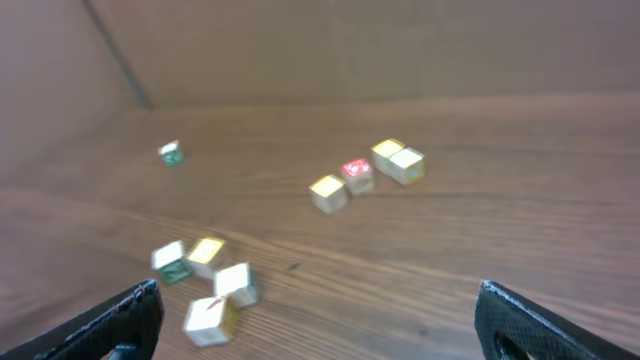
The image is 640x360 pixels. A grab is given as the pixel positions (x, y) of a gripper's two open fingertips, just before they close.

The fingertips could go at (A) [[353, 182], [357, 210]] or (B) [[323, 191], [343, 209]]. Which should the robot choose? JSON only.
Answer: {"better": "B", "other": "slips"}

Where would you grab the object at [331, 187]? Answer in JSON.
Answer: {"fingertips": [[312, 199], [332, 215]]}

